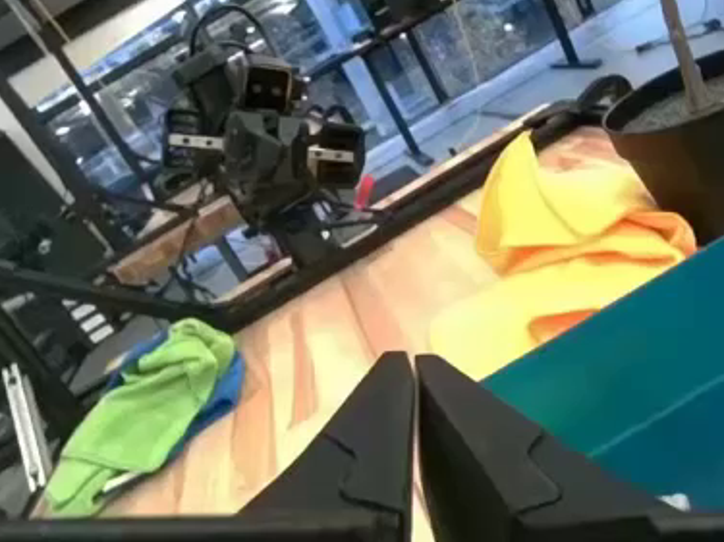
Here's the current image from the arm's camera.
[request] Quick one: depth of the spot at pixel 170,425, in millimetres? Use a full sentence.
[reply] The z-distance from the camera to the spot at pixel 170,425 is 576 mm.
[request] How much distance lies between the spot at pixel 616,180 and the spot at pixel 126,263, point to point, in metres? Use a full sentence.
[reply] The 3D distance between the spot at pixel 616,180 and the spot at pixel 126,263 comes to 1.550 m.
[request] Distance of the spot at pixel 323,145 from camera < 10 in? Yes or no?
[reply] no
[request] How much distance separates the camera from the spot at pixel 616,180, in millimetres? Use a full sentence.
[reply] Seen from the camera, the spot at pixel 616,180 lies at a depth of 460 mm.
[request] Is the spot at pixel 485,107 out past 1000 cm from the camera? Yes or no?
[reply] no
